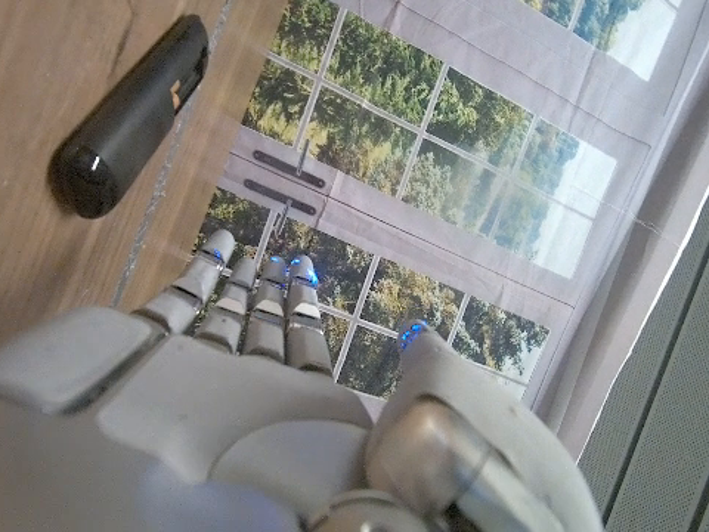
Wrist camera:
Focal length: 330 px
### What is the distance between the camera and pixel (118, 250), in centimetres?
I'd say 23.4 cm.

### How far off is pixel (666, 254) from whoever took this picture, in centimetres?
Somewhere near 73.9 cm.

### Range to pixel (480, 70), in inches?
Approximately 25.1 in.

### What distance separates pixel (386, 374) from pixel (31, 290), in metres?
The distance is about 0.566 m.

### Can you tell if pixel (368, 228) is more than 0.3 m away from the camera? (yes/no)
yes

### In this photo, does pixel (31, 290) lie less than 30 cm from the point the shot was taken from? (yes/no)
yes

